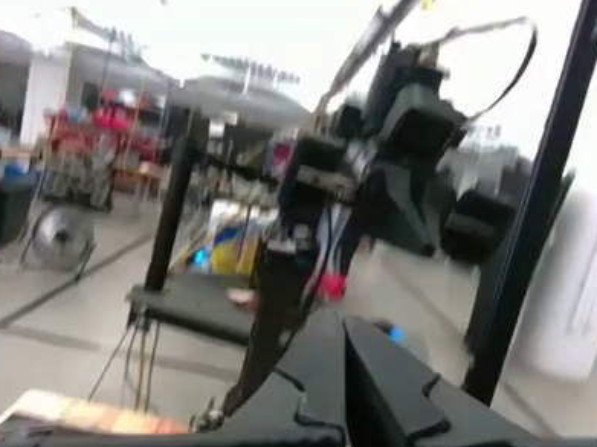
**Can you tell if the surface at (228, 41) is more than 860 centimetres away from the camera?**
no

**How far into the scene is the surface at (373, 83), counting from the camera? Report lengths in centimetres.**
45.5 centimetres

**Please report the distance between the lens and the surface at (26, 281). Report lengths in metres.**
3.591 metres

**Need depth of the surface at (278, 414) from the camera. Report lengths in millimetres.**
62 millimetres

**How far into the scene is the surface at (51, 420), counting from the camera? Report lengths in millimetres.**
828 millimetres

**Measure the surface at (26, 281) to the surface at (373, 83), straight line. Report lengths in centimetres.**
378.9 centimetres

